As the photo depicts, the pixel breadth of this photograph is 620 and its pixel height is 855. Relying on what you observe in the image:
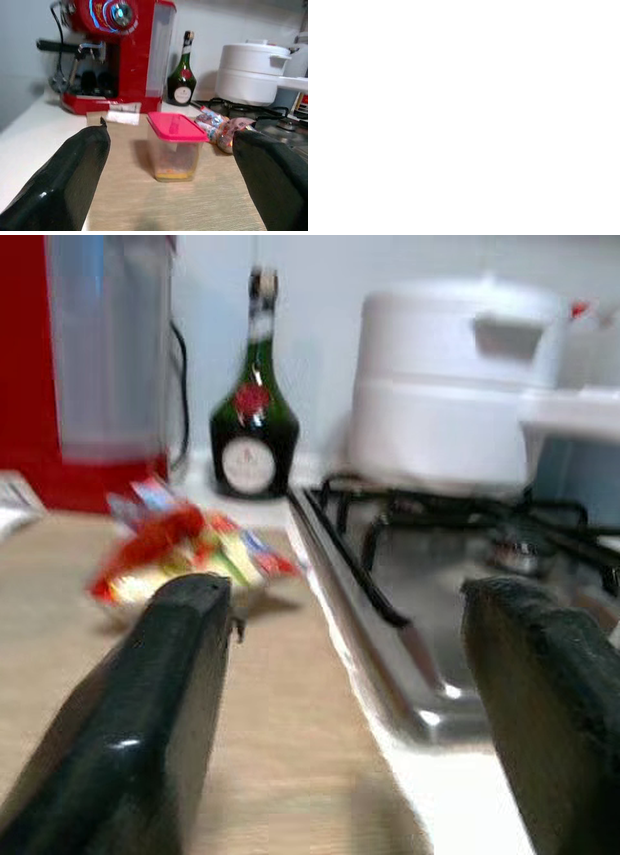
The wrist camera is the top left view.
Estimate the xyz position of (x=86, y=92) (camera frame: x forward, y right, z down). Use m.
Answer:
(0.502, -0.180, -0.059)

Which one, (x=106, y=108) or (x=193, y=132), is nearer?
(x=193, y=132)

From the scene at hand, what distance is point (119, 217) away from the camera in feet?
0.603

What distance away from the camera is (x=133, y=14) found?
41.3 cm

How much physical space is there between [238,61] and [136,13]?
324 mm

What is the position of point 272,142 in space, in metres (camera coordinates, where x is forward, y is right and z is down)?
(0.075, 0.045, 0.010)

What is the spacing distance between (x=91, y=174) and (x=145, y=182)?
173mm

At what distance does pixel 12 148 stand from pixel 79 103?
176 mm

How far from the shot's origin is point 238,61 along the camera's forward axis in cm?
56.4

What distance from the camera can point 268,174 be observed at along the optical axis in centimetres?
7.2

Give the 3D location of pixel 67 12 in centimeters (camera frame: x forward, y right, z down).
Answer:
(40.5, -18.7, -21.6)

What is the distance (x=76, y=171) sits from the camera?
63 millimetres

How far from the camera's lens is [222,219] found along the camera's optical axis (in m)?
0.198

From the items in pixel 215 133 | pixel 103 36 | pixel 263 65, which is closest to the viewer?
pixel 215 133

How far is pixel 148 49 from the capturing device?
17.83 inches

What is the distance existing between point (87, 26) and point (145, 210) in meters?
0.368

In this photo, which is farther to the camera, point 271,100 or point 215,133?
point 271,100

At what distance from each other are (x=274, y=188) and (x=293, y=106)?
0.798 m

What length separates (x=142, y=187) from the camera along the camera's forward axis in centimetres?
22.9

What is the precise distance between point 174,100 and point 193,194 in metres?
0.435

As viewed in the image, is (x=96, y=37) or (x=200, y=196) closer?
(x=200, y=196)

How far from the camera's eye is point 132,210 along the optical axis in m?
0.194

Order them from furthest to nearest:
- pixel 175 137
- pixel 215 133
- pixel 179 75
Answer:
pixel 179 75 → pixel 215 133 → pixel 175 137
